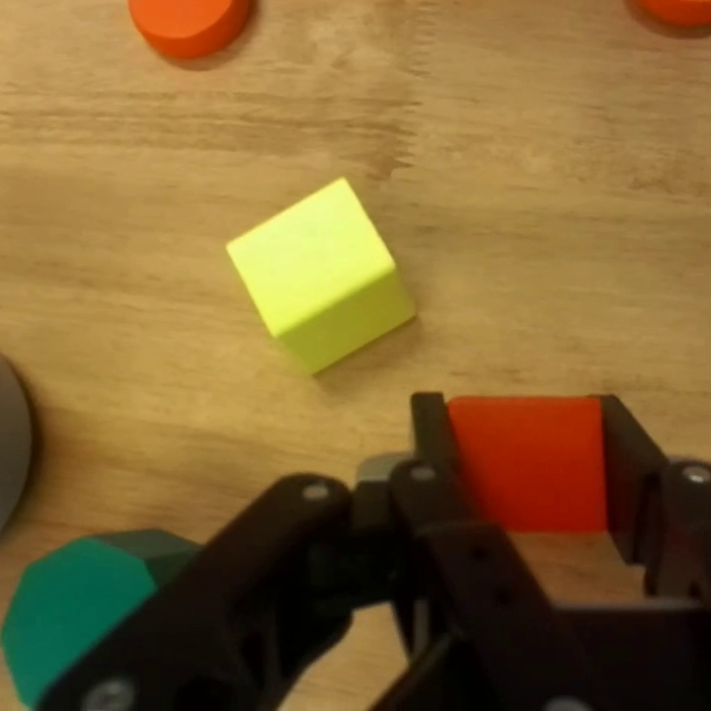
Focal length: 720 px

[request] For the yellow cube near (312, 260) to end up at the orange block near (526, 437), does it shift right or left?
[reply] right
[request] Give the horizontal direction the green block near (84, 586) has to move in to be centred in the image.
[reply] right
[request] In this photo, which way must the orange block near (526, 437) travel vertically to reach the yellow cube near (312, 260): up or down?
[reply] up
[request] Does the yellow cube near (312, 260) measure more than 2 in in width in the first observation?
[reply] no
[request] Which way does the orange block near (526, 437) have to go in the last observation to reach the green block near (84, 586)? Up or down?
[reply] down
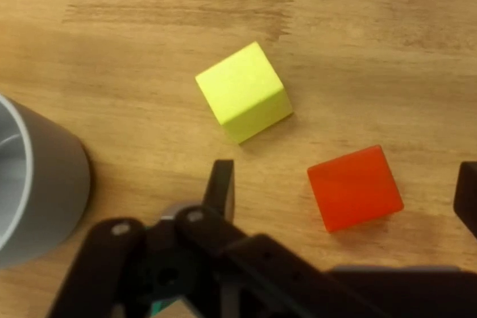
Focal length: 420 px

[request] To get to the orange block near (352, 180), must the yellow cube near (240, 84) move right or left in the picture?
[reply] right
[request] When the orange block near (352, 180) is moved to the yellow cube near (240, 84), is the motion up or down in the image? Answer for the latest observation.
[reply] up
